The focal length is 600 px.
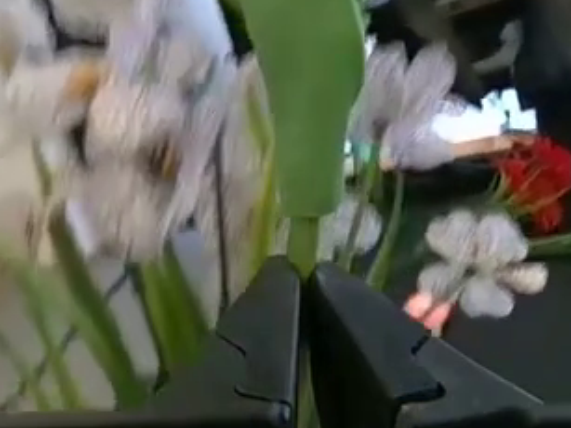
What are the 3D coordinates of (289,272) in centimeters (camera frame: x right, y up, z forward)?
(0.1, -0.9, 9.6)

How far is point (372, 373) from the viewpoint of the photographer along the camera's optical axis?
6.8cm

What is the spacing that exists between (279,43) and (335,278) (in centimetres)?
3.7

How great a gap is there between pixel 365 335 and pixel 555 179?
64.7cm

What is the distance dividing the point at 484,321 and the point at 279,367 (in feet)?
1.69

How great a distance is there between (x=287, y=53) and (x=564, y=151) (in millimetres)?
681

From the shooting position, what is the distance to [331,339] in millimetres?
84

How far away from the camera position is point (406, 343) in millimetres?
73

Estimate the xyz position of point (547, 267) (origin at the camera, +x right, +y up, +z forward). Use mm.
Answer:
(251, -50, 591)

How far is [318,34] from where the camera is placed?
9.2 centimetres

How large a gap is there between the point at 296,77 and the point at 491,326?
0.49 meters

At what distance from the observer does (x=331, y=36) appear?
0.09 meters

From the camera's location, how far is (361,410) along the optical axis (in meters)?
0.07

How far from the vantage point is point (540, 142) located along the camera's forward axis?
69.0cm

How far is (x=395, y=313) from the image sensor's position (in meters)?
0.08

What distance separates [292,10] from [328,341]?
0.05m

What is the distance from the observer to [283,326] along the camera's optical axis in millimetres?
76

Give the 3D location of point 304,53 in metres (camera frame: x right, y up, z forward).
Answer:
(0.003, 0.025, 0.093)

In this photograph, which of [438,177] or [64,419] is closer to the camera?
[64,419]
